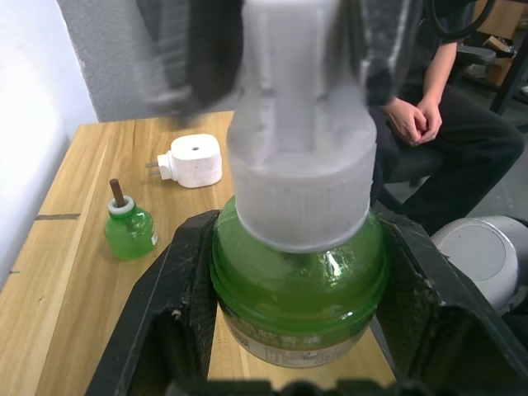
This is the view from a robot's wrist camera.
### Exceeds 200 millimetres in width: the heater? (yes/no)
No

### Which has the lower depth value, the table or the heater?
table

